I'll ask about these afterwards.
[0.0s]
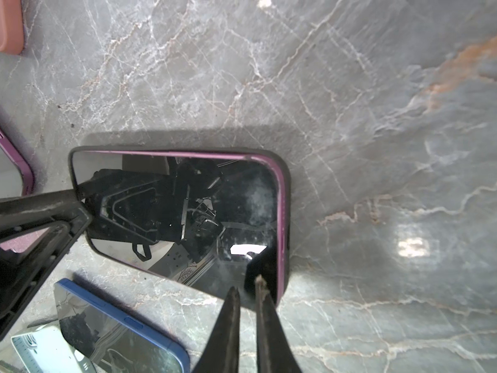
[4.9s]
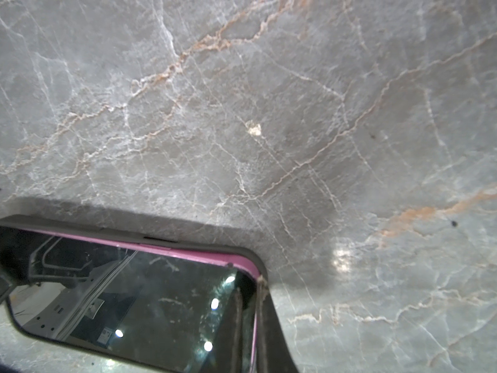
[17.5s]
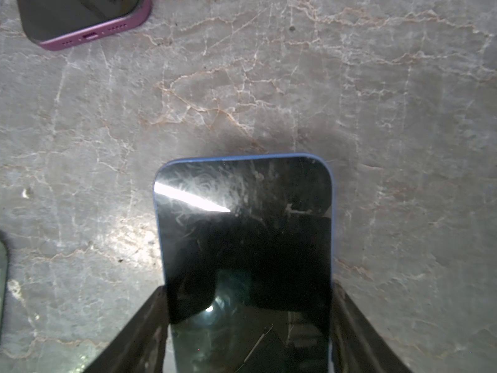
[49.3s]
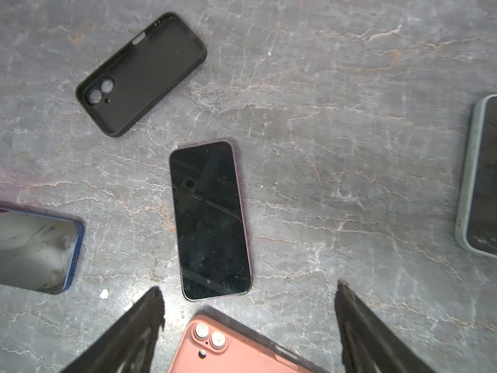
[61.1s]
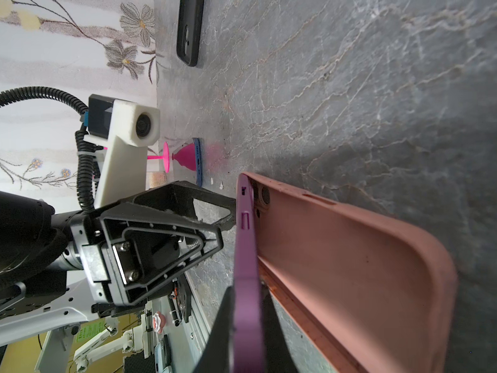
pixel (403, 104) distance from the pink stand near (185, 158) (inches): 13.1
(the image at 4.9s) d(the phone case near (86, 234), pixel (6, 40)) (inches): 3.8
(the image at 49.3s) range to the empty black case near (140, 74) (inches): 9.7
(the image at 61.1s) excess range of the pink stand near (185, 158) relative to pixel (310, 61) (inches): 9.7
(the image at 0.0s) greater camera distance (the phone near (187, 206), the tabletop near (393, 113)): phone
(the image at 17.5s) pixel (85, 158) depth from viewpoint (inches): 4.6
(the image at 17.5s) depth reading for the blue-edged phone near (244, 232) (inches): 3.2
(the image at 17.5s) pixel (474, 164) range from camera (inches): 4.1
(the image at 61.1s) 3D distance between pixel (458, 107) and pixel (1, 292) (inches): 13.3
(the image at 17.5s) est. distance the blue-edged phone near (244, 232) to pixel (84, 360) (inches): 5.0
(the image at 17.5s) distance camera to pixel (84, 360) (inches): 4.8
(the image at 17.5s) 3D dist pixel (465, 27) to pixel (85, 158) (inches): 8.2
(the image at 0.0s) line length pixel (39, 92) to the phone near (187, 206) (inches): 6.1
